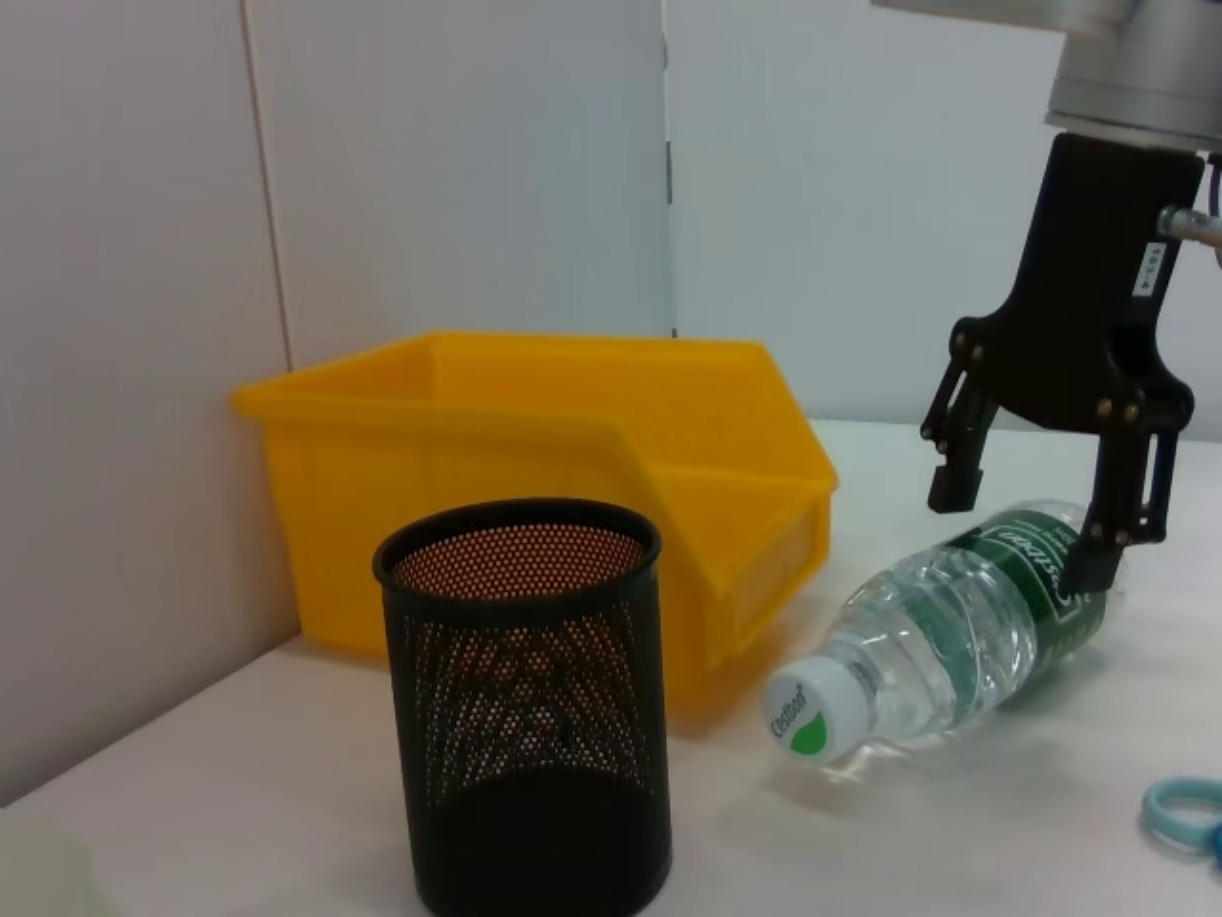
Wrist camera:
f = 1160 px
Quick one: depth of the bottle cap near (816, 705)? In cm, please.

36.6 centimeters

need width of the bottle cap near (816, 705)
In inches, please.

1.3 inches

